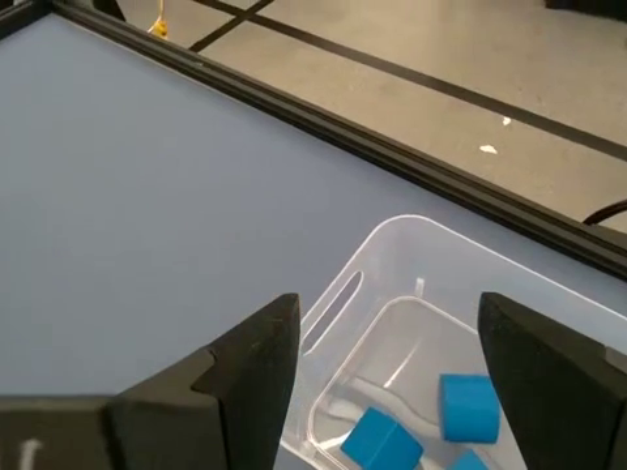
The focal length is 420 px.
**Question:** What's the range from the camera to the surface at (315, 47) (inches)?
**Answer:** 76.0 in

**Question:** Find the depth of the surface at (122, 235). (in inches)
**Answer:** 14.3 in

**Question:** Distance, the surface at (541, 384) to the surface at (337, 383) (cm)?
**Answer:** 20.9 cm

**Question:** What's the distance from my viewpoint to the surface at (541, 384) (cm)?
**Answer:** 7.3 cm

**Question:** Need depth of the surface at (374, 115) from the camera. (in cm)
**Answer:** 162.5 cm

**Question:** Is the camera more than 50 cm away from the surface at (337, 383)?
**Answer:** no

